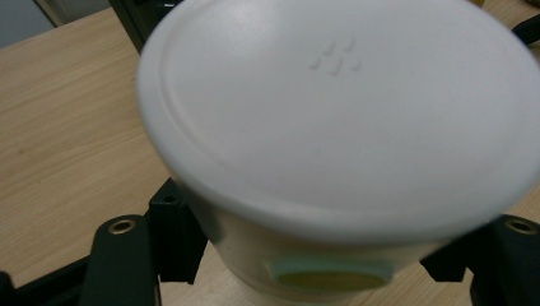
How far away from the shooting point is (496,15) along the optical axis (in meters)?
0.331

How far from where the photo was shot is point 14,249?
198 mm

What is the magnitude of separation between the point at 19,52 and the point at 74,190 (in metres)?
0.251

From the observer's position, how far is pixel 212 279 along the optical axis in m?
0.177

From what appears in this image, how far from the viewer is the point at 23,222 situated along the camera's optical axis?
210mm

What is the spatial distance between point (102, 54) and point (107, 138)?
14.3 cm

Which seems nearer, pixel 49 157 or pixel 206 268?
pixel 206 268

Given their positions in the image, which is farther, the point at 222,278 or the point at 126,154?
the point at 126,154

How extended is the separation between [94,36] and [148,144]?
0.715 ft

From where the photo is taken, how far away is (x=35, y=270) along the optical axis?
18.8cm

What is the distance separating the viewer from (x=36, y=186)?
8.97 inches

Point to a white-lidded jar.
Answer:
(331, 128)

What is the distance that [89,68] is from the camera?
317 mm

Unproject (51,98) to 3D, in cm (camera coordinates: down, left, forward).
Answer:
(-5.8, 23.1, 29.1)

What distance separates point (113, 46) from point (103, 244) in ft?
1.161

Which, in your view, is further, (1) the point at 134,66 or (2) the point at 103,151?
(1) the point at 134,66

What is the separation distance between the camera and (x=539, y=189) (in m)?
0.200

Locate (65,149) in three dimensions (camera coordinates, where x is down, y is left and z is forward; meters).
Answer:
(-0.003, 0.185, 0.249)
